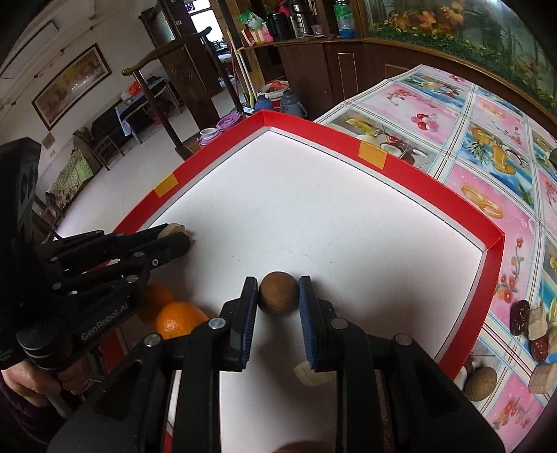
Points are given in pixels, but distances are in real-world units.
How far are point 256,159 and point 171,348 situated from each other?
0.18 metres

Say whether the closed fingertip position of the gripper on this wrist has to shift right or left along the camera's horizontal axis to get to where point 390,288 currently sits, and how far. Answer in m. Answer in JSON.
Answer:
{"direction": "right", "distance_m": 0.070}

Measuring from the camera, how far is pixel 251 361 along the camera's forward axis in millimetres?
110

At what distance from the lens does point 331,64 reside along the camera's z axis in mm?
1003

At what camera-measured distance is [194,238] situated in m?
0.17

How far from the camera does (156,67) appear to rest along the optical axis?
119.32 inches

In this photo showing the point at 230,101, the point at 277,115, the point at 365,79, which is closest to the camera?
the point at 277,115

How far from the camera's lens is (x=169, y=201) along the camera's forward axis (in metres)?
0.20

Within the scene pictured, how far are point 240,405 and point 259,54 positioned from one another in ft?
6.98

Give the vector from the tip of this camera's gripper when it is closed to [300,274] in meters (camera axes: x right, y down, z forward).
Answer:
(0.015, -0.008, 0.006)

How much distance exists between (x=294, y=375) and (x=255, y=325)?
0.04m

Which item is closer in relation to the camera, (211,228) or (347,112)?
(211,228)

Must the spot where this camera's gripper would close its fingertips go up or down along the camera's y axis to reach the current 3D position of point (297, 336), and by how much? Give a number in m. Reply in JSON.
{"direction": "down", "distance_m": 0.026}

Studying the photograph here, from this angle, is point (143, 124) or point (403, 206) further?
point (143, 124)

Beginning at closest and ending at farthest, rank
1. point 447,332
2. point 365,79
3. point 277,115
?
point 447,332
point 277,115
point 365,79

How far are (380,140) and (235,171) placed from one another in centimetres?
15.8

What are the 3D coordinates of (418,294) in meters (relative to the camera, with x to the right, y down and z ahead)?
(0.090, 0.041, 0.108)

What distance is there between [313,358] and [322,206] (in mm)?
115

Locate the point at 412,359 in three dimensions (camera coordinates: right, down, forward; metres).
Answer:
(0.048, 0.046, 0.054)

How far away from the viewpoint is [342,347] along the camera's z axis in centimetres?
6.9

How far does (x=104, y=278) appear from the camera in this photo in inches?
3.60

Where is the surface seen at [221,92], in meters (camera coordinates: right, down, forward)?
(-0.904, -2.284, 2.978)

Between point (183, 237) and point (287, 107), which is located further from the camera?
point (287, 107)

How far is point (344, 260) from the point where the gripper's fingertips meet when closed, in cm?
4.7

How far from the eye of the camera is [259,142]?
22.3 cm

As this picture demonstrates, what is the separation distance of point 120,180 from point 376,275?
3.02 metres

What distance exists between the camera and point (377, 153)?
5.77 inches
